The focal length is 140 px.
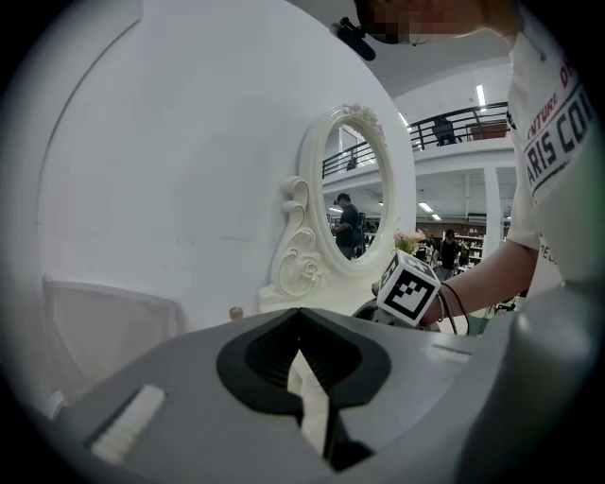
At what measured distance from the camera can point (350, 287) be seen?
49.7 cm

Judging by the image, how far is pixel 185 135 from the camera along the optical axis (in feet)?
0.759

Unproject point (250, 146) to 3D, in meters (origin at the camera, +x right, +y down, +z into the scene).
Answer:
(-0.124, -0.234, 0.315)

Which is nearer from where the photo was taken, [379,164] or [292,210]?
[292,210]

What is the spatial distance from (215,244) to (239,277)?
0.328ft

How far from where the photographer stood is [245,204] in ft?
1.073

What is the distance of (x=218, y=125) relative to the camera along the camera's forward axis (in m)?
0.266

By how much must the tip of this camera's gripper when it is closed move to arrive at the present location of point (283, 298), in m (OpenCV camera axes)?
(-0.052, 0.102, 0.245)

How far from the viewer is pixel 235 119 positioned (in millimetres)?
284

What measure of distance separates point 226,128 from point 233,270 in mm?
355

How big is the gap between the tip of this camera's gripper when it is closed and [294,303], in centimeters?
29.1

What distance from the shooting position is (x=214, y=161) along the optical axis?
0.277m

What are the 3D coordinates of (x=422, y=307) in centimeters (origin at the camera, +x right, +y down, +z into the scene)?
(15.5, 8.8, 13.8)

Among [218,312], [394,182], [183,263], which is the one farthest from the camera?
[394,182]

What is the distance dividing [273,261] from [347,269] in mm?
253

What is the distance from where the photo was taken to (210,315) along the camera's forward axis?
0.294 m

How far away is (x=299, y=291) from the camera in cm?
37.8

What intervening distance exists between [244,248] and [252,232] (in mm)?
45

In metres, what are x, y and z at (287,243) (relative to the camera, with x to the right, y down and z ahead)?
(-0.030, 0.011, 0.350)

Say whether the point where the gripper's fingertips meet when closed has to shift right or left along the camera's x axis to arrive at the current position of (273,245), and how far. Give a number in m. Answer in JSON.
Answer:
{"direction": "left", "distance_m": 0.077}

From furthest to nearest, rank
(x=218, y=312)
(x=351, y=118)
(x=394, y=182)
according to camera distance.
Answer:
(x=394, y=182) > (x=351, y=118) > (x=218, y=312)

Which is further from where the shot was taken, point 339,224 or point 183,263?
point 339,224

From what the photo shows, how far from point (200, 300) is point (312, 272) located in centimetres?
28.7

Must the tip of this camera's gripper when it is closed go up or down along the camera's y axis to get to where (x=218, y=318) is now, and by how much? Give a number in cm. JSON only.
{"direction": "down", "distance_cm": 14.7}

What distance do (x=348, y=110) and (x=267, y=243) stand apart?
556 millimetres

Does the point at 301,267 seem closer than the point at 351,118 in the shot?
Yes

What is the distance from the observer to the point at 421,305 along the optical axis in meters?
0.139
